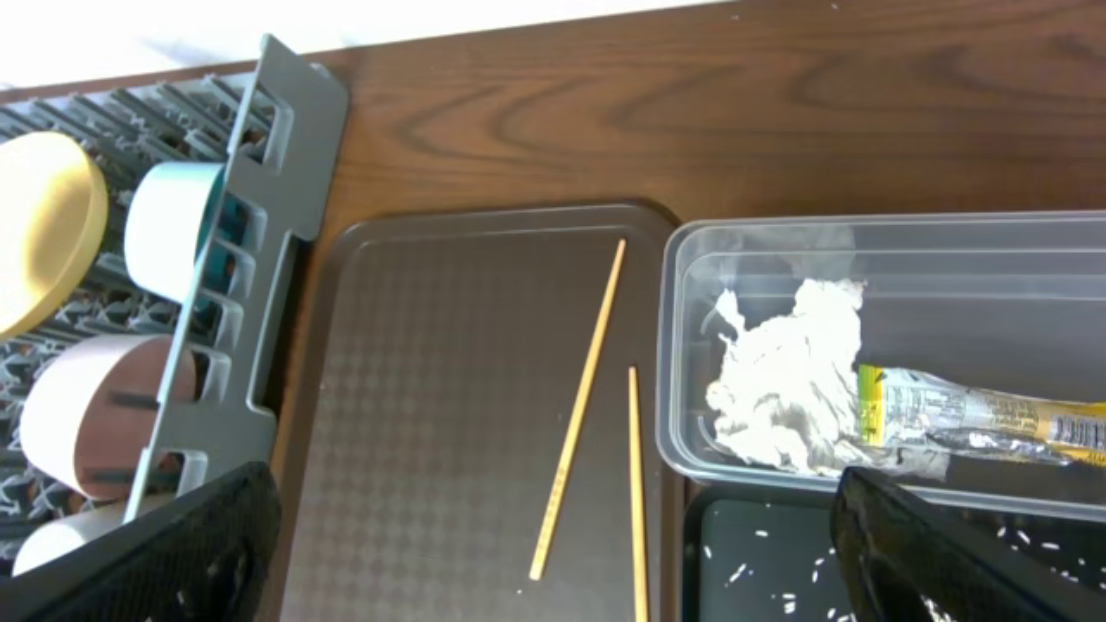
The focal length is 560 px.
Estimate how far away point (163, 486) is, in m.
0.374
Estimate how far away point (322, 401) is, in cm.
44.5
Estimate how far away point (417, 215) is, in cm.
47.5
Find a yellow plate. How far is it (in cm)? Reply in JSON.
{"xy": [52, 180], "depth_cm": 43.7}
